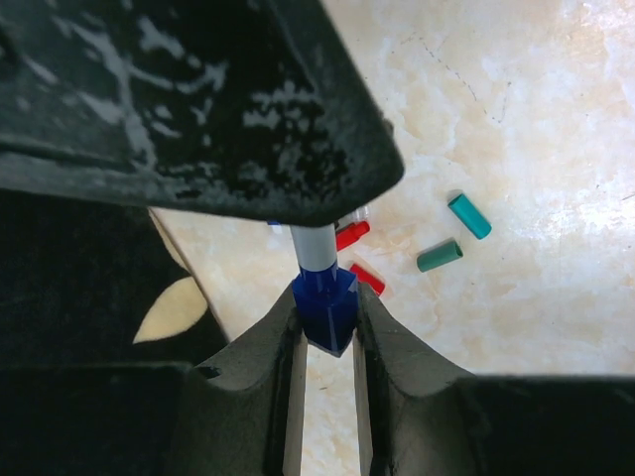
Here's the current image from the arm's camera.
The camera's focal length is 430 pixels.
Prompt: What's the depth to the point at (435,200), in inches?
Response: Around 11.2 inches

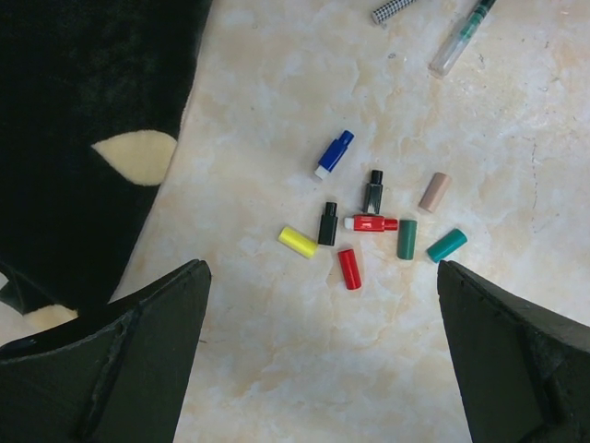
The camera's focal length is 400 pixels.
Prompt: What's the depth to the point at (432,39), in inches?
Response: Around 11.7 inches

